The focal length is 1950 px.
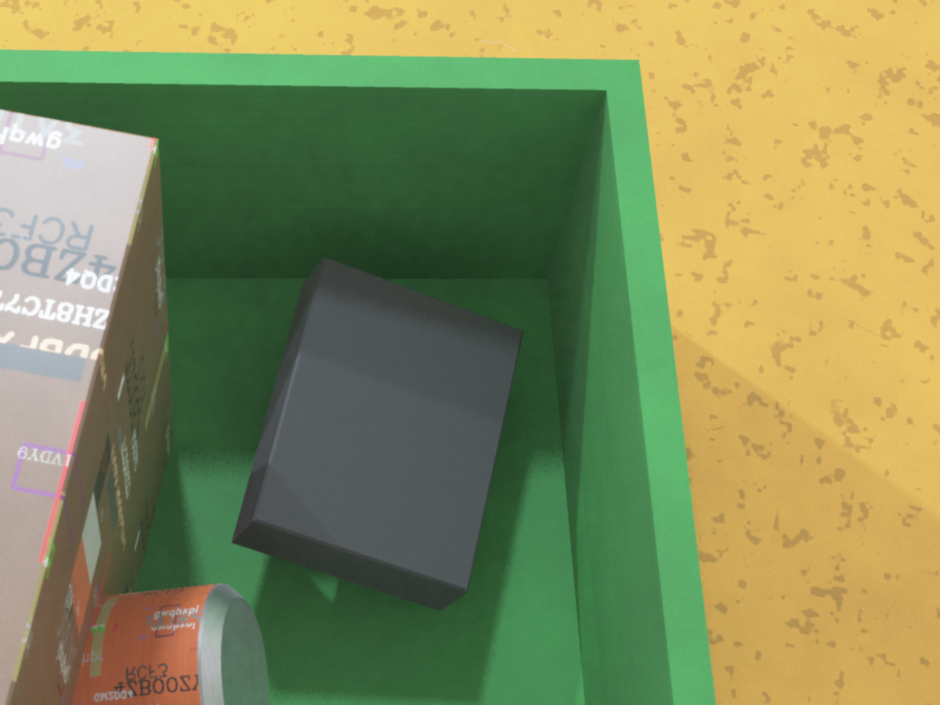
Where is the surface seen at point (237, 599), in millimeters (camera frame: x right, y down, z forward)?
(-63, 68, 532)

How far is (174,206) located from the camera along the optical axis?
620 millimetres

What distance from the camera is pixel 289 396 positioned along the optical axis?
586mm

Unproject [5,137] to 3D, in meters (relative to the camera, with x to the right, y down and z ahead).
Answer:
(-0.113, -0.052, 0.472)

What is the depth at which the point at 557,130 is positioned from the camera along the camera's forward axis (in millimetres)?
594

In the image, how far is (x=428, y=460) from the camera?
596 millimetres

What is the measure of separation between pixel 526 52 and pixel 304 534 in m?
0.235

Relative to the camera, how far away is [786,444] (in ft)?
2.181

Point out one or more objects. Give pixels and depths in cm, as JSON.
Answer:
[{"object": "box", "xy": [381, 437], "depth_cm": 59.3}]

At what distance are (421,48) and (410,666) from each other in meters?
0.237

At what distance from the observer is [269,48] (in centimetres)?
71.3

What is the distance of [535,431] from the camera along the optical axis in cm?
65.3

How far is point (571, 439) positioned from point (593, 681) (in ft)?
0.267

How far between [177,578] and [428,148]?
0.157m

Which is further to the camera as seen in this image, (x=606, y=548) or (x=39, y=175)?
(x=606, y=548)

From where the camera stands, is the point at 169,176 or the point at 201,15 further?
the point at 201,15

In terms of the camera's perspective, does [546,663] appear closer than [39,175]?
No

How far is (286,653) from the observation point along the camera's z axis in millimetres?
609
